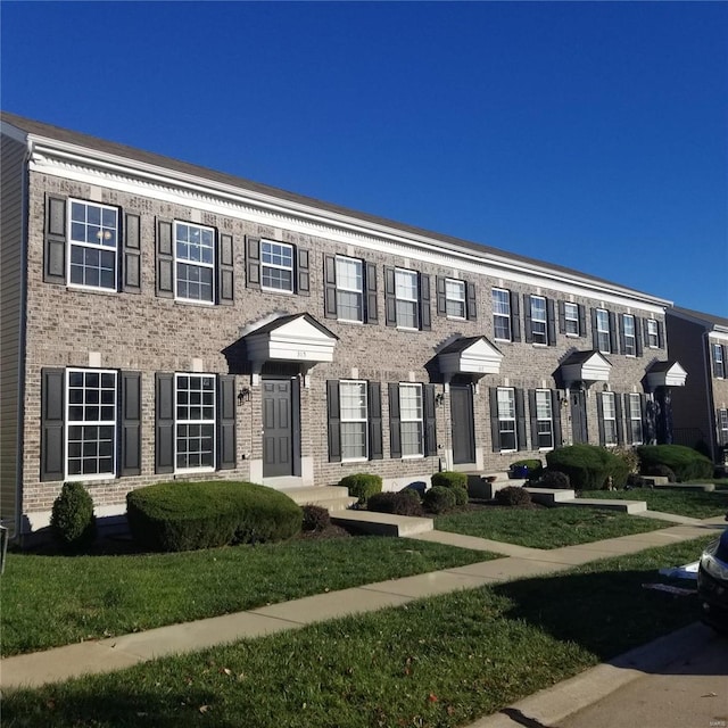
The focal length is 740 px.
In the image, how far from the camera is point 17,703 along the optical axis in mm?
4828

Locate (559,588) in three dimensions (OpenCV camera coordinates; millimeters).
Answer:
(2245, 2585, 8539)

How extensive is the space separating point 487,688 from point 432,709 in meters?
0.61

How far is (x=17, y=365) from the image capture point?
12930 millimetres

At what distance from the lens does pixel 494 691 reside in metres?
5.33

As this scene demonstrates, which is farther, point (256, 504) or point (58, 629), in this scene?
point (256, 504)

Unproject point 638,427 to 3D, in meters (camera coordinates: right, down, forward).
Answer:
(10.21, 2.35, 27.59)

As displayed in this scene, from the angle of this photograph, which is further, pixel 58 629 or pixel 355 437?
pixel 355 437

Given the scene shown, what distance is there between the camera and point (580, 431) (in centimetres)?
2484

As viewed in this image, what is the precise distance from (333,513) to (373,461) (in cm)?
369

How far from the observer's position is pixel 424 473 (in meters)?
19.2

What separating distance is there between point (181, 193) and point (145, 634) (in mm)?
10337

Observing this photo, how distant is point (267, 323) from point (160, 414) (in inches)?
128

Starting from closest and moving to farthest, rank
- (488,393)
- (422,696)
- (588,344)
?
(422,696)
(488,393)
(588,344)

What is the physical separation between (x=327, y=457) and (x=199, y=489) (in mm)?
5242

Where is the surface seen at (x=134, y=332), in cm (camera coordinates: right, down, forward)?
(-435, -59, 1409)

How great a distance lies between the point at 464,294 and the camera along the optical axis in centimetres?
2142

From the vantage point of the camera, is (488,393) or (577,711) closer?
(577,711)

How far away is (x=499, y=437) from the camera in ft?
71.5

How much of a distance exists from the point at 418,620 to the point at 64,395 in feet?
27.9

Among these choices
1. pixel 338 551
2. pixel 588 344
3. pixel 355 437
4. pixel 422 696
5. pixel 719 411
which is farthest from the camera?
pixel 719 411

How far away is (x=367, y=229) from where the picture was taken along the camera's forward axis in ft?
60.8

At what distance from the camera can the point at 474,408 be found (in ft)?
69.2
